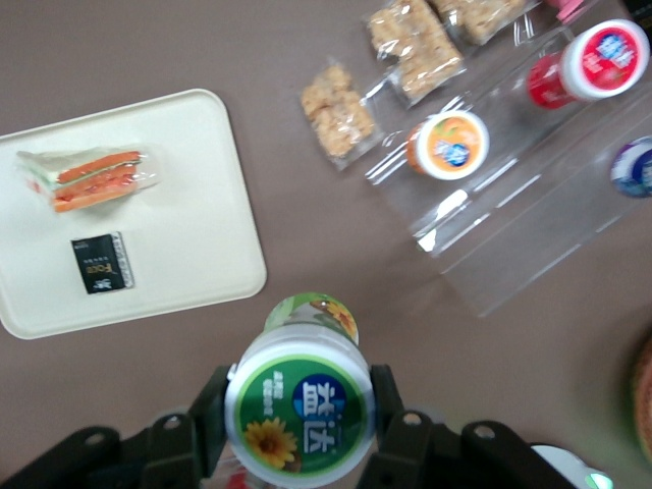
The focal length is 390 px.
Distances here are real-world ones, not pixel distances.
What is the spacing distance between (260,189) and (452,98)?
0.844ft

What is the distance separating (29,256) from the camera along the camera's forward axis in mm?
523

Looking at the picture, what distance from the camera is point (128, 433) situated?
568 mm

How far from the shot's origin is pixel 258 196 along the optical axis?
49.8 centimetres

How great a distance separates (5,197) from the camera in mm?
509

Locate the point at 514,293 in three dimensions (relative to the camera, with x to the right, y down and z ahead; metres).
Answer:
(0.239, 0.063, 0.506)

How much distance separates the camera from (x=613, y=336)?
1.672 feet

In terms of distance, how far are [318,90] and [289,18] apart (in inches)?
3.89

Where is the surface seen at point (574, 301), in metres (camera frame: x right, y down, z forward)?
(0.315, 0.072, 0.504)

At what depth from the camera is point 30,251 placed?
52.2 cm

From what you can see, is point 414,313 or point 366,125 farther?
point 414,313

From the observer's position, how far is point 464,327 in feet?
1.698

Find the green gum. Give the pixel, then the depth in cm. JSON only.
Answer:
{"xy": [299, 412], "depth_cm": 13.4}

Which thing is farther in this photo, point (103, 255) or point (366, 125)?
point (103, 255)

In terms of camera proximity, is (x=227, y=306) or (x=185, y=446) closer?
(x=185, y=446)

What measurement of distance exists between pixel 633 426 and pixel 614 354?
0.365ft

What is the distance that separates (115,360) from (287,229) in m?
0.310

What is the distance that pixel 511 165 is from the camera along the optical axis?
0.474 metres
